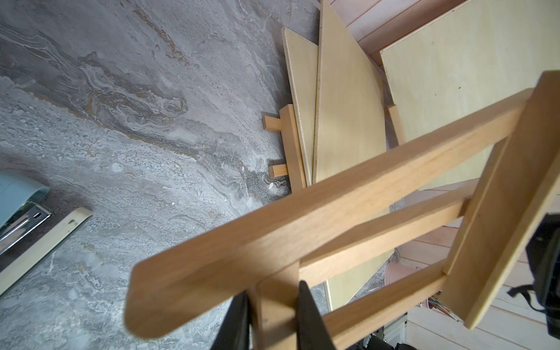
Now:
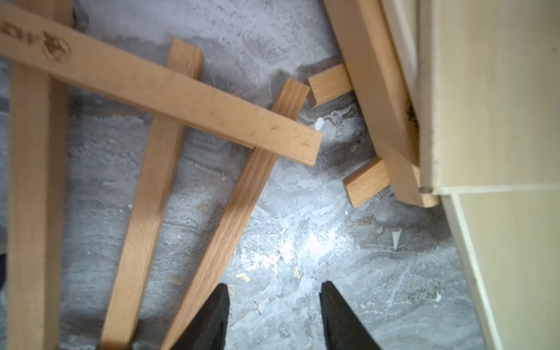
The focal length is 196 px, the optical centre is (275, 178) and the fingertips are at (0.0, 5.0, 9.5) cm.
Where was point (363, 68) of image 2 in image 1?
[293, 170]
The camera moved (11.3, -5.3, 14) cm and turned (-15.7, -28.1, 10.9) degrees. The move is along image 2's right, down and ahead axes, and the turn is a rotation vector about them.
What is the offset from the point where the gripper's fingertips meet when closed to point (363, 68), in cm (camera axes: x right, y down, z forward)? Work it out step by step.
Match in image 1: (293, 170)
Lens distortion: small
Without the rotation = (293, 170) rotated by (15.7, 28.1, -10.9) degrees = (400, 91)
Parallax in x = 400 - 363 = 37 px
Pixels from centre = 400 - 275 = 125 px
Depth = (focal length * move right - pixels from centre * move ahead) / parallax = (196 * 11.3 - 125 * 14) / 37 = (2214.8 - 1750) / 37 = 464.8 / 37 = 12.6 cm
Right of the camera: about 5.7 cm
Down from the camera: about -6.6 cm
From the fingertips = (right, down, depth) - fingertips = (5.7, -6.6, 12.6) - (0.0, 5.0, 9.5) = (5.7, -11.6, 3.1) cm
Would the fingertips close on that exact spot? no
